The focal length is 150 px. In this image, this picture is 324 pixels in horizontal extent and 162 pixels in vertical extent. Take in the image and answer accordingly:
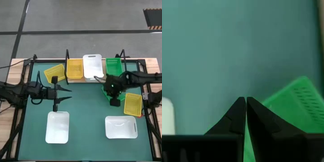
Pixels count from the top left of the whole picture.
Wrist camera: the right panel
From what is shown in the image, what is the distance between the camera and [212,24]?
272mm

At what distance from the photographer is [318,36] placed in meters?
0.28

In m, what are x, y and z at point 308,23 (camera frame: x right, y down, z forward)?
(0.122, -0.107, 0.279)

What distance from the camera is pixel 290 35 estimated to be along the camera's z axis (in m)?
0.28

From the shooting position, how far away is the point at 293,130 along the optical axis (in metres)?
0.06

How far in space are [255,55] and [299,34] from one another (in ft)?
0.30

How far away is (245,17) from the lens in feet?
0.90

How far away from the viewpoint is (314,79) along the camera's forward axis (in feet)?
0.89

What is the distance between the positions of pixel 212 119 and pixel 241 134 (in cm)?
21.6

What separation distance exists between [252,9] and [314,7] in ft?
0.38

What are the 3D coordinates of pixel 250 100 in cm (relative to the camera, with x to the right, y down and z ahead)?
(0.5, 1.3, 9.8)

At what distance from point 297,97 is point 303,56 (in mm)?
76

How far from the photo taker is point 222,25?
0.893ft

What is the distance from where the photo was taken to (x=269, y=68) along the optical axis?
270 mm

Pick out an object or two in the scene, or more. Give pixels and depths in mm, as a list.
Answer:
- green basket (299, 103): 268 mm
